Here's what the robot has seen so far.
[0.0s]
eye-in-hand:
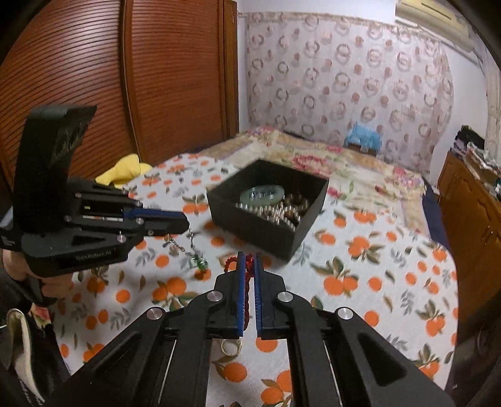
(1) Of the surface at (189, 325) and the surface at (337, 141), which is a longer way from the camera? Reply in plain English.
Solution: Between the surface at (337, 141) and the surface at (189, 325), the one that lies farther from the camera is the surface at (337, 141).
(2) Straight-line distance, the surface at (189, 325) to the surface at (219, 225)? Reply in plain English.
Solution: The Euclidean distance from the surface at (189, 325) to the surface at (219, 225) measures 8.6 in.
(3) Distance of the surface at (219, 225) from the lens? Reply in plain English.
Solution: The distance from the camera to the surface at (219, 225) is 10.9 in.
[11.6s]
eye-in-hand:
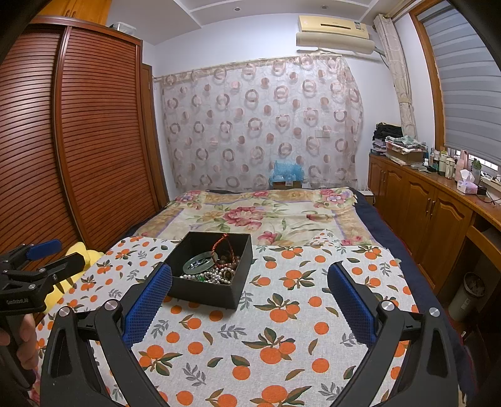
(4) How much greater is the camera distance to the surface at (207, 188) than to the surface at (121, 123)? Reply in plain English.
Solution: The surface at (207, 188) sits deeper in the scene than the surface at (121, 123), by 54.6 in.
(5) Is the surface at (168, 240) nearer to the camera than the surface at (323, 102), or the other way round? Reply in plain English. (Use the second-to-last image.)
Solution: Between the surface at (323, 102) and the surface at (168, 240), the one closer to the camera is the surface at (168, 240).
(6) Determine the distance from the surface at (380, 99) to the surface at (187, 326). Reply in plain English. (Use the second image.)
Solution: The segment joining the surface at (380, 99) and the surface at (187, 326) has a length of 98.2 in.
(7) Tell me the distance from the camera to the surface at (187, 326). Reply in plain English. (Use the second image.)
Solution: Relative to the camera, the surface at (187, 326) sits at a depth of 9.2 in.
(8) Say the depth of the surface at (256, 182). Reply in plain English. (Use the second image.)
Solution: The range from the camera to the surface at (256, 182) is 87.4 in.
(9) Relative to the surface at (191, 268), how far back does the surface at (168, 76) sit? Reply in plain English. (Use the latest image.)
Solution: The offset in depth of the surface at (168, 76) relative to the surface at (191, 268) is 58.0 in.
